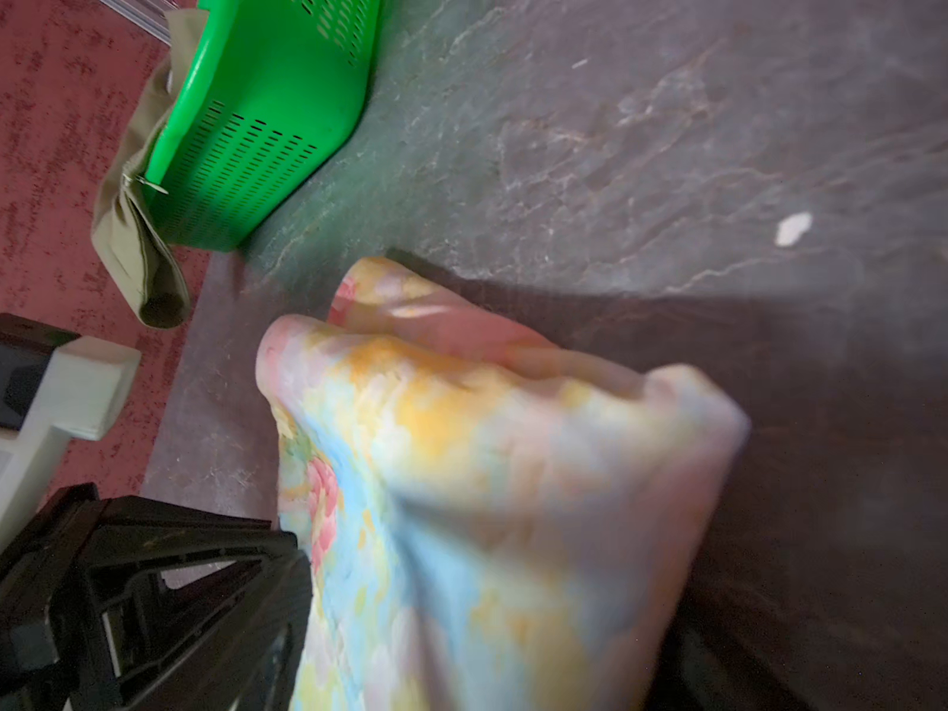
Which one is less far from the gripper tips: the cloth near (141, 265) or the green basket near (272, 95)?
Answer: green basket
